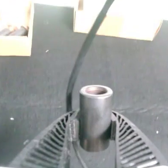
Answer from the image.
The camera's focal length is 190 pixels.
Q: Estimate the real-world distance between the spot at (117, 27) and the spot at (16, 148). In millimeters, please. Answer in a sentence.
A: The segment joining the spot at (117, 27) and the spot at (16, 148) has a length of 306 millimeters.
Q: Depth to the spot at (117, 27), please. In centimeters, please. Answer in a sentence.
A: The range from the camera to the spot at (117, 27) is 42.1 centimeters.
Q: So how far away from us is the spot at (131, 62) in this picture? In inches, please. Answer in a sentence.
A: In this image, the depth of the spot at (131, 62) is roughly 15.9 inches.
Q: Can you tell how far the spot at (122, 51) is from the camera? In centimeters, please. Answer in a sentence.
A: Looking through the camera, the spot at (122, 51) is about 42.4 centimeters away.
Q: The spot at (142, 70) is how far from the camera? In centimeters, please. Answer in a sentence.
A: Relative to the camera, the spot at (142, 70) sits at a depth of 39.2 centimeters.
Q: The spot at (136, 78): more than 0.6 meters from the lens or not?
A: Nope
